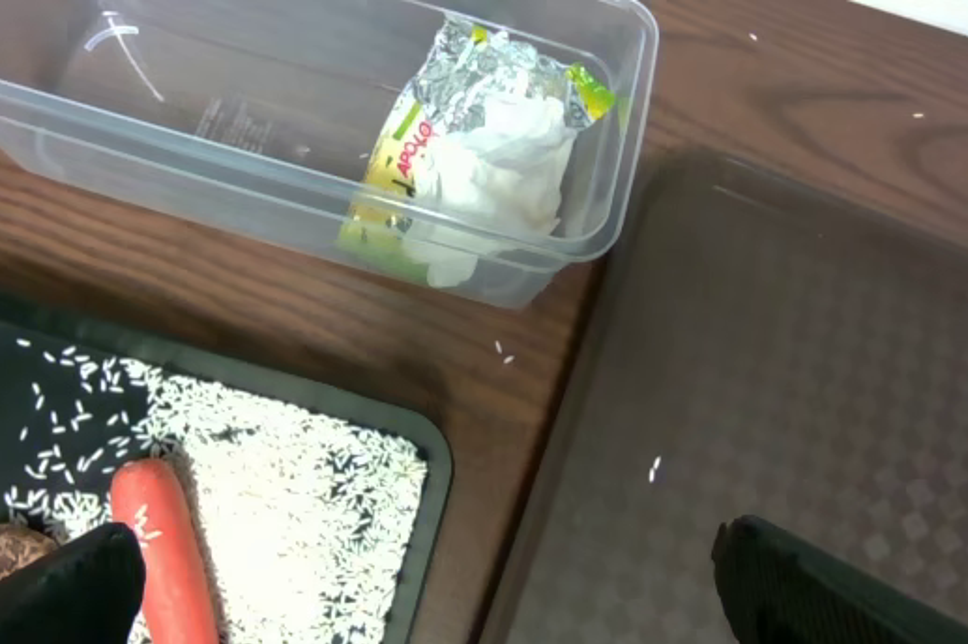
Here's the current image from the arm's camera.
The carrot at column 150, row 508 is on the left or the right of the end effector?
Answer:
Left, that's it.
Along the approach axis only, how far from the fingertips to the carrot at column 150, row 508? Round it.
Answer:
13 centimetres more.
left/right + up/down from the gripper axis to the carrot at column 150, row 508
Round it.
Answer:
You'd move 12 centimetres left and 10 centimetres down.
